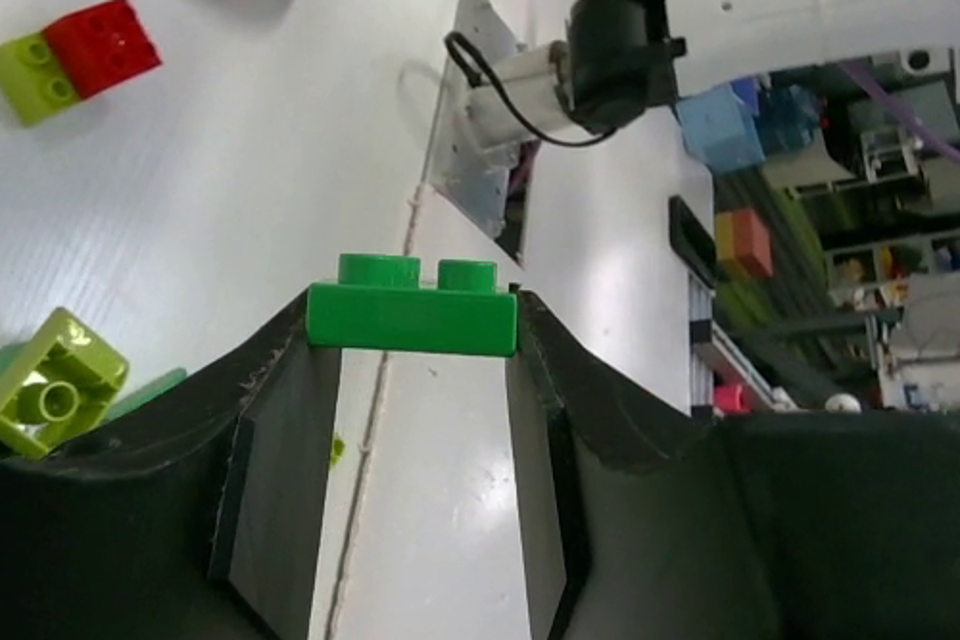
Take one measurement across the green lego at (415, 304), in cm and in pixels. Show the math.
True size ≈ 3.2 cm
Edges: (308, 299), (515, 310)
Apparent size = √((515 - 308)² + (310 - 299)²) = 207 px
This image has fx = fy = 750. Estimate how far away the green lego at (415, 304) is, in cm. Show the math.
Depth = focal length · true size / apparent size = 750 · 3.2 / 207 = 11.6 cm
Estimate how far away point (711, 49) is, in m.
0.467
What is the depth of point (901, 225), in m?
5.417
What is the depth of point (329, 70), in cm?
46.4
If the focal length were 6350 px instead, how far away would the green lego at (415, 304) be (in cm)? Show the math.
Depth = focal length · true size / apparent size = 6350 · 3.2 / 207 = 98.2 cm
